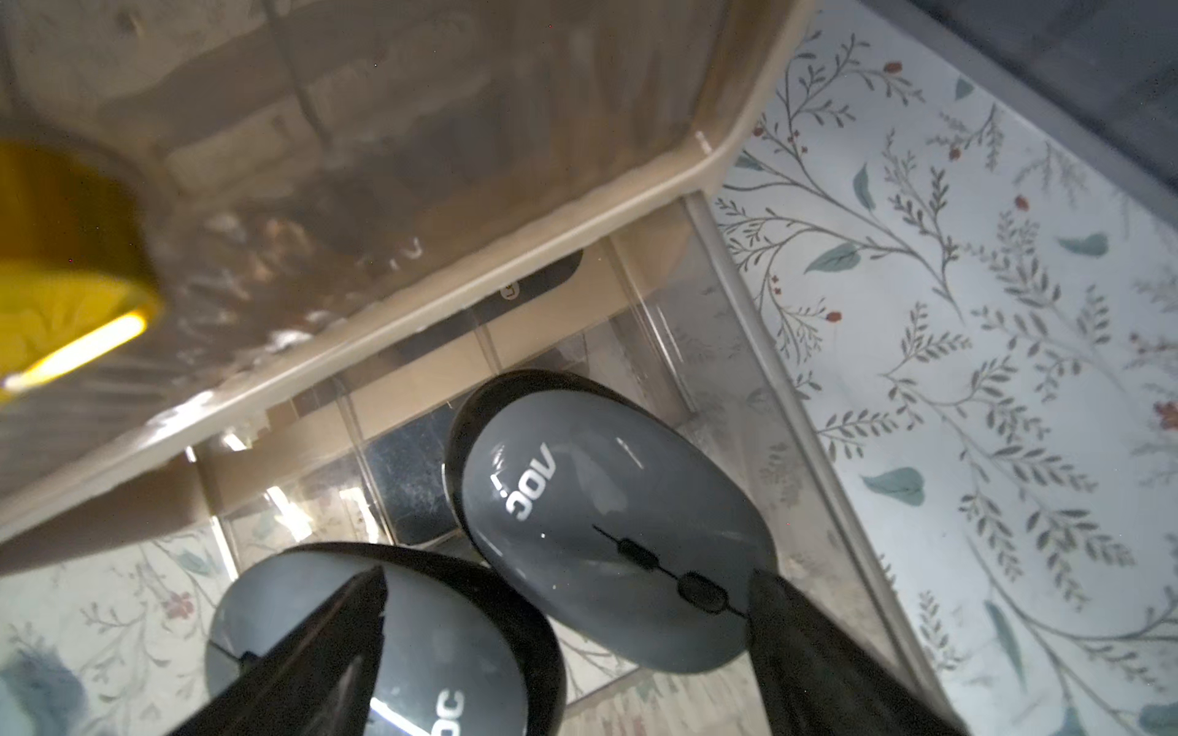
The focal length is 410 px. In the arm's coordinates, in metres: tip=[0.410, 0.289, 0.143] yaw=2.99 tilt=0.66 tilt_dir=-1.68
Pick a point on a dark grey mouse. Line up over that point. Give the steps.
Dark grey mouse: pixel (472, 665)
Going straight down, the gripper lands at: (575, 580)
Offset right in the picture ≈ -0.027 m
Offset up in the picture ≈ -0.021 m
Picture right, in the arm's axes = (cos(yaw), sin(yaw)) = (cos(2.99), sin(2.99)) = (-0.989, 0.151)
Picture up, in the arm's axes = (-sin(yaw), cos(yaw)) = (-0.151, -0.989)
Move = offset right * picture right + offset up * picture up = -0.027 * (-0.989, 0.151) + (-0.021) * (-0.151, -0.989) = (0.030, 0.017) m
Goal = tip + move = (0.410, 0.289) + (0.030, 0.017) = (0.440, 0.306) m
Length of the move = sqrt(0.030^2 + 0.017^2) = 0.034 m
Lined up before moving (within 0.02 m)? 0.034 >= 0.02, so no
